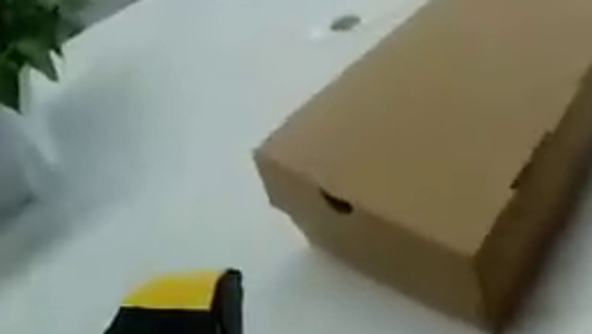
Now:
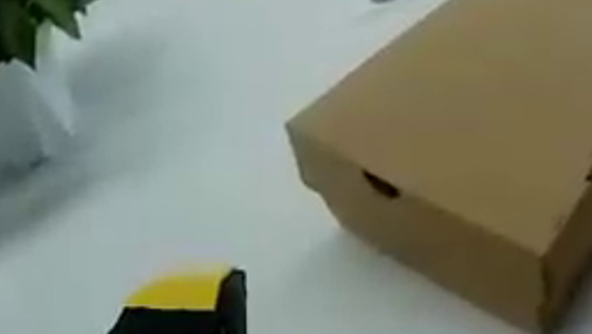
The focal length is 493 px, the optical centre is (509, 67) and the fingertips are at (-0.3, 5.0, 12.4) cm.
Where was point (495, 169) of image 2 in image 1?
[434, 183]
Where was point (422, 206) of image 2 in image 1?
[372, 219]
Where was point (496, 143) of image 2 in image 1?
[435, 160]
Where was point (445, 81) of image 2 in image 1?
[391, 106]
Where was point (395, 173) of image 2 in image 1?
[347, 192]
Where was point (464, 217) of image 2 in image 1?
[408, 227]
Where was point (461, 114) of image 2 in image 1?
[405, 134]
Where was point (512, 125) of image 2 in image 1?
[449, 142]
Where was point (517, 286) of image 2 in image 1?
[458, 287]
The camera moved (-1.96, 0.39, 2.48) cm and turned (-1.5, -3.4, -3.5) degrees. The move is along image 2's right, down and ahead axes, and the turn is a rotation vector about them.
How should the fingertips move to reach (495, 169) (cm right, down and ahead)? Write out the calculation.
Match in image 1: (434, 183)
Lens distortion: too large to triangulate
Estimated depth ~ 20.6 cm
Right of the camera = (x - centre x) * depth / focal length = (495 - 509) * 20.6 / 493 = -0.6 cm
Down from the camera = (y - centre y) * depth / focal length = (169 - 67) * 20.6 / 493 = 4.3 cm
From the fingertips = (right, down, depth) - fingertips = (-0.6, 4.3, 20.6) - (-0.3, 5.0, 12.4) = (-0.3, -0.7, 8.2) cm
Is that point where the fingertips would close? no
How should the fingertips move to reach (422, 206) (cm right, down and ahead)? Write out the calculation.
Match in image 1: (372, 219)
Lens distortion: too large to triangulate
Estimated depth ~ 19.9 cm
Right of the camera ~ -3.6 cm
Down from the camera ~ 5.8 cm
From the fingertips = (right, down, depth) - fingertips = (-3.6, 5.8, 19.9) - (-0.3, 5.0, 12.4) = (-3.3, 0.8, 7.5) cm
Is that point where the fingertips would close? no
